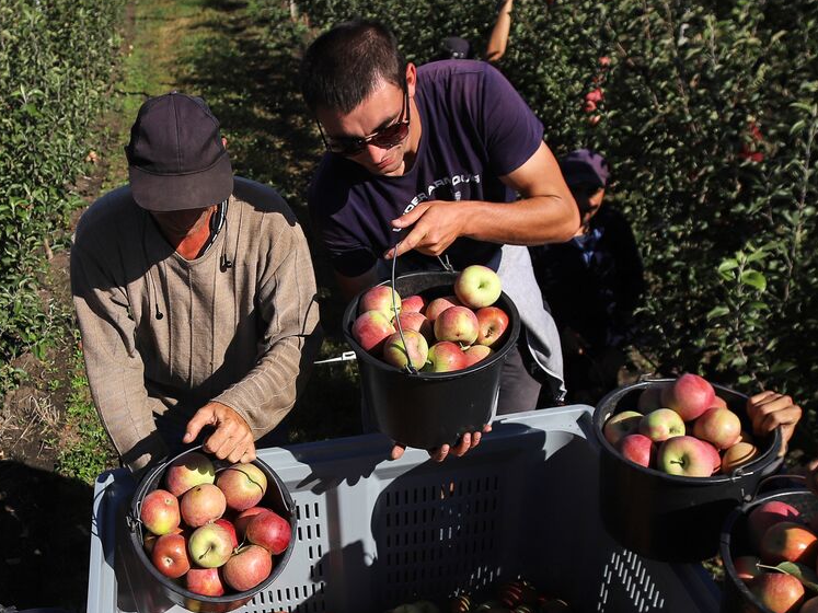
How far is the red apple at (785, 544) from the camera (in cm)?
161.0
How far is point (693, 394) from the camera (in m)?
1.928
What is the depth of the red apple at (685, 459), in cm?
179.6
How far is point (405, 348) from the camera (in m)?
1.994
